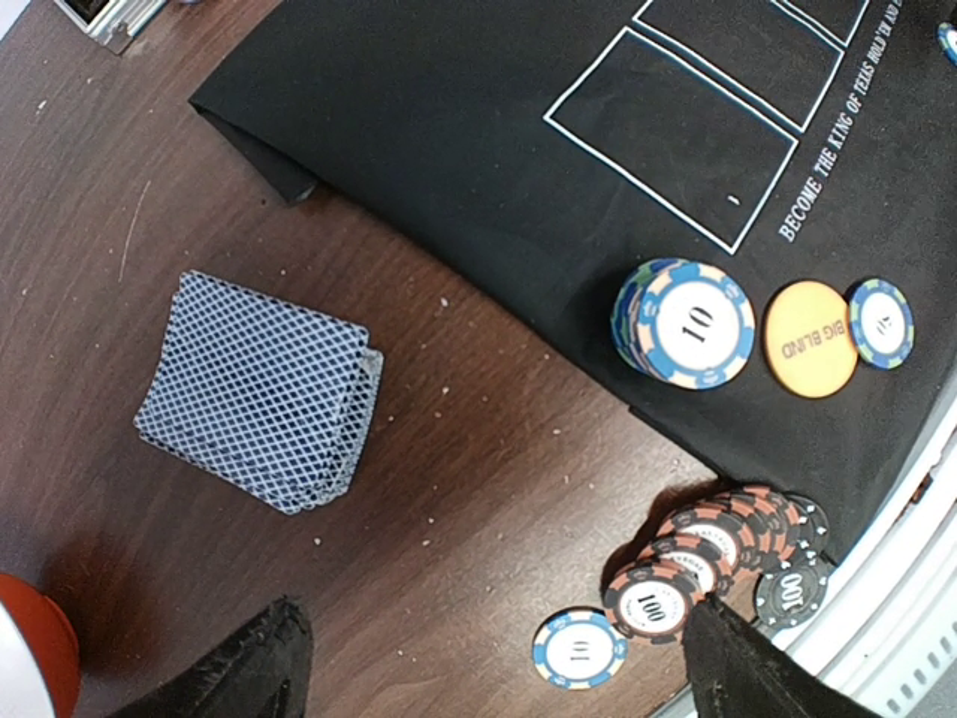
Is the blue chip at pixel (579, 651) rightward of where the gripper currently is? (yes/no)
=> Yes.
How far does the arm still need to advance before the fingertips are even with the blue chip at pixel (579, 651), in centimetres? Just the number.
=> 5.9
